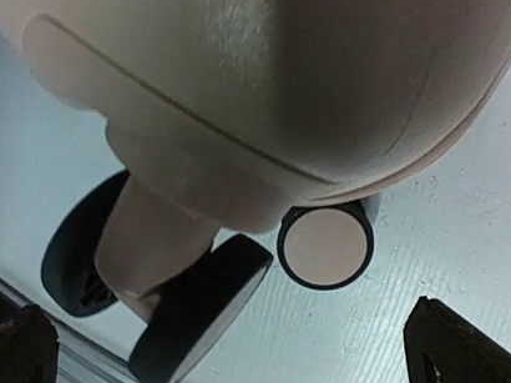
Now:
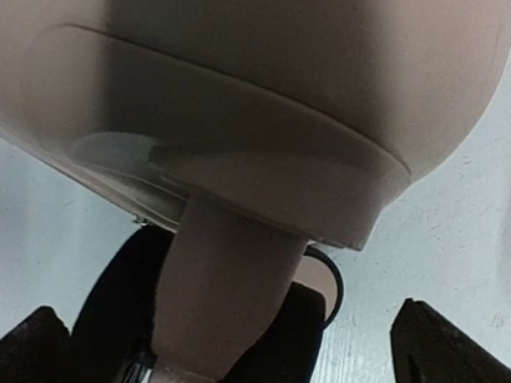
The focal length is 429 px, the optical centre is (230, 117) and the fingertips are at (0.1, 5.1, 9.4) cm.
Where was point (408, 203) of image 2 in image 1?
[465, 180]
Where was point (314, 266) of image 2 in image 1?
[340, 222]
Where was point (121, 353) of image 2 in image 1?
[84, 263]
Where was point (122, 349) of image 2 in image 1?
[84, 260]
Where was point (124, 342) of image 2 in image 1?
[85, 255]
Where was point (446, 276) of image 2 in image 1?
[489, 264]
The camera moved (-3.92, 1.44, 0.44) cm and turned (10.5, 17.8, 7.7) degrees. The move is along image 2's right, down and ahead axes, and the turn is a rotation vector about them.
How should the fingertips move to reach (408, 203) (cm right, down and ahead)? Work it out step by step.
Match in image 1: (465, 180)
Lens distortion: too large to triangulate
Estimated depth ≈ 26.1 cm
Right of the camera ≈ 11.6 cm
Down from the camera ≈ 5.6 cm
Offset = (right, down, depth) - fingertips = (11.6, 5.6, 26.1) - (0.1, 5.1, 9.4) = (11.5, 0.5, 16.7) cm
Between the fingers? no
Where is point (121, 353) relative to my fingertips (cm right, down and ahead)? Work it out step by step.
Match in image 1: (84, 263)
Lens distortion: large, but it has little effect on this depth
Without the rotation = (84, 263) rotated by (-10.5, -17.8, -7.7) degrees = (-79, 430)
Shift in x = -79 - 121 = -200 px
Pixels from centre = -79 - 230 = -309 px
Depth = (focal length * move right - pixels from centre * move ahead) / shift = (429 * (-3.92) - (-309) * 0.44) / (-200) = (-1681.68 - (-135.96)) / (-200) = -1545.72 / (-200) = 7.7 cm
Right of the camera ≈ -2.2 cm
Down from the camera ≈ 4.8 cm
Offset = (right, down, depth) - fingertips = (-2.2, 4.8, 7.7) - (0.1, 5.1, 9.4) = (-2.3, -0.3, -1.7) cm
Between the fingers? maybe
